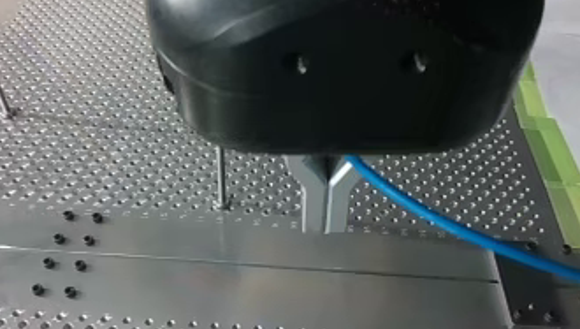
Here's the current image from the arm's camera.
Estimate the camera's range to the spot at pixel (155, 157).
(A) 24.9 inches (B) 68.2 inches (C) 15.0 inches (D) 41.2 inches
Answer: A
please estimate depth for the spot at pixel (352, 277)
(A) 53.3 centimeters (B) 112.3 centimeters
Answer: A
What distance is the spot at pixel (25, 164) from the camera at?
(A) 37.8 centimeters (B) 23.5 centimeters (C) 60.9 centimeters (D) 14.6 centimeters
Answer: C
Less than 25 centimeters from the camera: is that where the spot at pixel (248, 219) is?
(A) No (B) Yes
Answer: A
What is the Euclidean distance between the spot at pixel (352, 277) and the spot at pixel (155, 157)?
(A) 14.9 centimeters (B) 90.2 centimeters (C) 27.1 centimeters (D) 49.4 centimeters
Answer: C
